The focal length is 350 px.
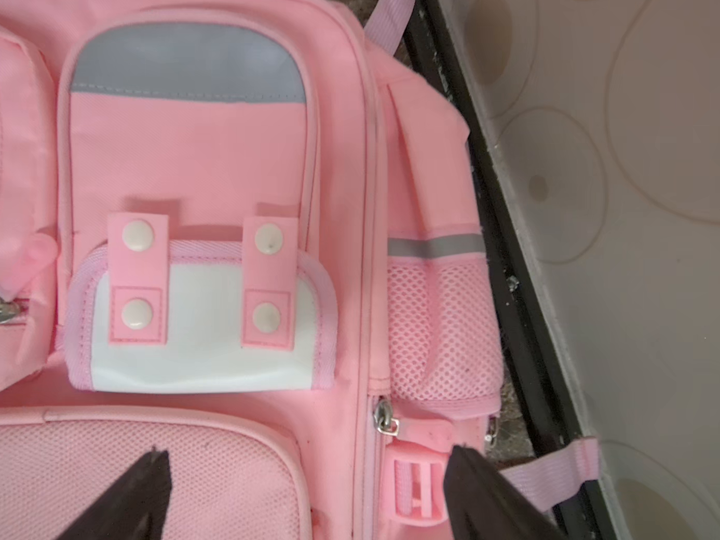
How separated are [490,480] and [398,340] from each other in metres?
0.098

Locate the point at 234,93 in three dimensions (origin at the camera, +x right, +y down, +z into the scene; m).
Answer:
(-0.060, -0.078, 0.158)

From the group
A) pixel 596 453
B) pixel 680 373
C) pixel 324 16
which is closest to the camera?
pixel 324 16

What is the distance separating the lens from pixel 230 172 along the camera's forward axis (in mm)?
155

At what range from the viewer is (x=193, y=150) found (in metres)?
0.153

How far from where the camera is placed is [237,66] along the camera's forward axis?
159 millimetres

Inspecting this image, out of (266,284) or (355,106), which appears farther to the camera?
(355,106)

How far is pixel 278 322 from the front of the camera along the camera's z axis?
150 mm

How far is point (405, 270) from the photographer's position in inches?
7.31

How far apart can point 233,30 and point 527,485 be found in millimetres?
279

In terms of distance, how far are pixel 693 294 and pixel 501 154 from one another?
0.145 meters

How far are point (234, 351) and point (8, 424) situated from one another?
10.1 centimetres

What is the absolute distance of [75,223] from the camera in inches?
5.53

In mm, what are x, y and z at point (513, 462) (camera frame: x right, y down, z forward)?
(89, 108, 226)

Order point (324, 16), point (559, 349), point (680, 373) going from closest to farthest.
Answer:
point (324, 16), point (680, 373), point (559, 349)

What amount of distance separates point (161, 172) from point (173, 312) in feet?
0.200

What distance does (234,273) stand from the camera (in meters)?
0.147

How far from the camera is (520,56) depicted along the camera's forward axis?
0.872 ft

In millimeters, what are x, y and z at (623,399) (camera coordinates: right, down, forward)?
(170, 80, 260)

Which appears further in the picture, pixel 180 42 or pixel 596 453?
pixel 596 453

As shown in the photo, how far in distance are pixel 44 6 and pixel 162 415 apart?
18.8cm

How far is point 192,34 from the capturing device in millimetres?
156

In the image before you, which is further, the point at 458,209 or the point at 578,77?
the point at 578,77
